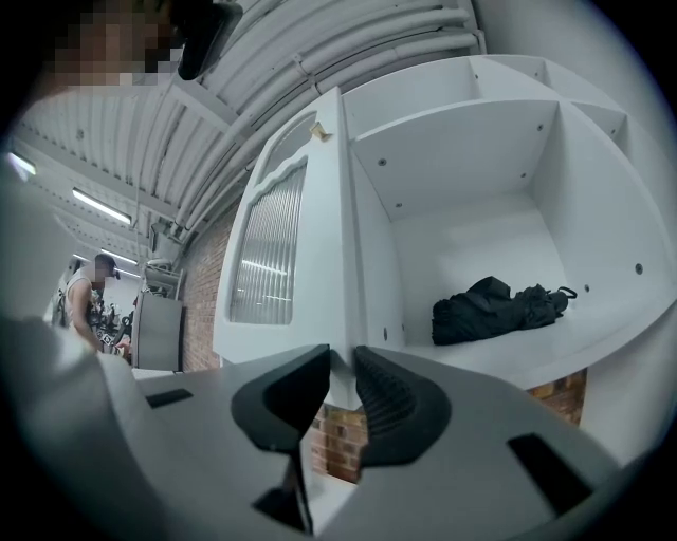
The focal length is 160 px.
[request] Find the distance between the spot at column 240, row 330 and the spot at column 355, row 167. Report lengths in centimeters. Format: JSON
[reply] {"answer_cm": 27.2}
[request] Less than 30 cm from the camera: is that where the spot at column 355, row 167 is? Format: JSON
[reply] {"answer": true}
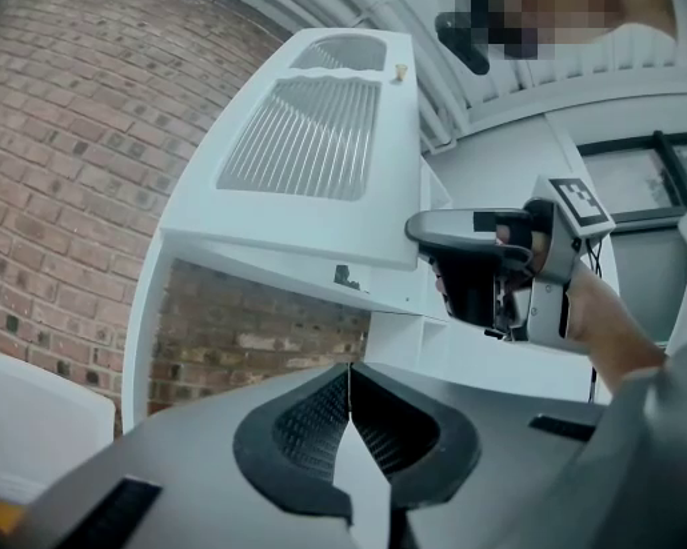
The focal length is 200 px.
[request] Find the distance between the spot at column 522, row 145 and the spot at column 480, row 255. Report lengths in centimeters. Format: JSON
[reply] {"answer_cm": 161.6}
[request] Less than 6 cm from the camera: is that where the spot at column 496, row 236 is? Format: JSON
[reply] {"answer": false}
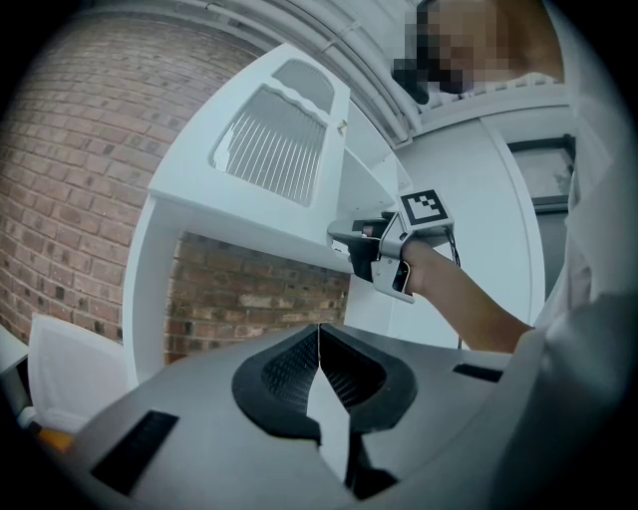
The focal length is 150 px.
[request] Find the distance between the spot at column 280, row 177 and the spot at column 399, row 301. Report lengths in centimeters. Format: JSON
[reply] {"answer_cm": 84.6}
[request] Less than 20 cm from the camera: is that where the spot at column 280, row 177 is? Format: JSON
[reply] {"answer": false}
